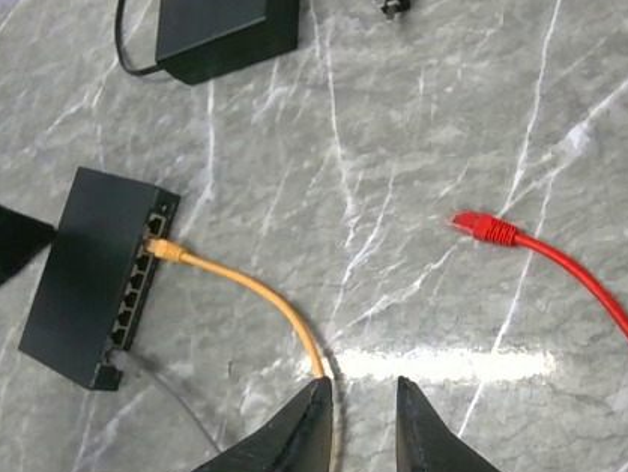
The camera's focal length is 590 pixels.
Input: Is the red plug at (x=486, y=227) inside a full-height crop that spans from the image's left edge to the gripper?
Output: no
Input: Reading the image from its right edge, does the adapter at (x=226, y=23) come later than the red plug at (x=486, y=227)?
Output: yes
